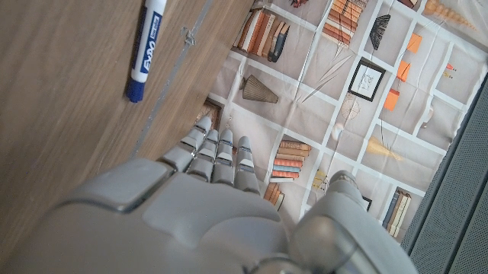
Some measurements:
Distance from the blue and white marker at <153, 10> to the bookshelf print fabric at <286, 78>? About 46.2 cm.
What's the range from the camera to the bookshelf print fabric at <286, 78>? About 57.2 cm.
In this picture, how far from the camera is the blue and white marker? About 18.0 cm.
